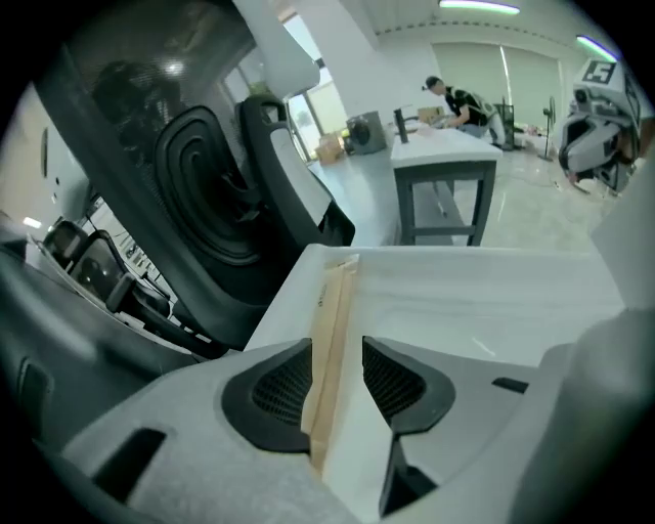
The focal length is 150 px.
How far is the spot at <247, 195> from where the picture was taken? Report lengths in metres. Close to 0.200 metres.
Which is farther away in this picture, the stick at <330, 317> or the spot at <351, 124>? I'd go with the spot at <351, 124>.
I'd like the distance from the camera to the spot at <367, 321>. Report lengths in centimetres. I'd say 14.5 centimetres.
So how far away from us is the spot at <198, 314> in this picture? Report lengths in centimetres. Approximately 15.5 centimetres.
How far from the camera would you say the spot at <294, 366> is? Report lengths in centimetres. 8.5 centimetres.
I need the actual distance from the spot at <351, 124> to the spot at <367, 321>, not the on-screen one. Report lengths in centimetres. Somewhere around 385.3 centimetres.
